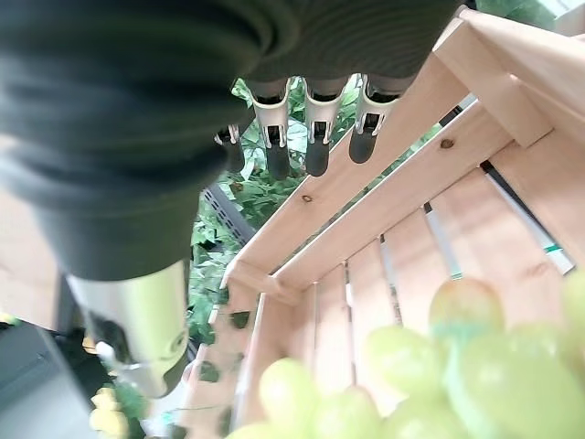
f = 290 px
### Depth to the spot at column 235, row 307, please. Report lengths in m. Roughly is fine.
The distance from the camera to the spot at column 235, row 307 is 0.42 m.

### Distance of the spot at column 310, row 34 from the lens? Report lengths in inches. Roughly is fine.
The camera sees the spot at column 310, row 34 at a depth of 3 in.

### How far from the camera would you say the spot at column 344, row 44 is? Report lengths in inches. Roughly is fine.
Along the camera's viewing axis, the spot at column 344, row 44 is 3 in out.

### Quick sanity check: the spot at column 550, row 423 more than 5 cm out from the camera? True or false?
True.

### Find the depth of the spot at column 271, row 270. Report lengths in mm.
The spot at column 271, row 270 appears at a camera distance of 477 mm.

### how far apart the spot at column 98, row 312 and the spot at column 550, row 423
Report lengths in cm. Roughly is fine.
The 3D distance between the spot at column 98, row 312 and the spot at column 550, row 423 comes to 18 cm.

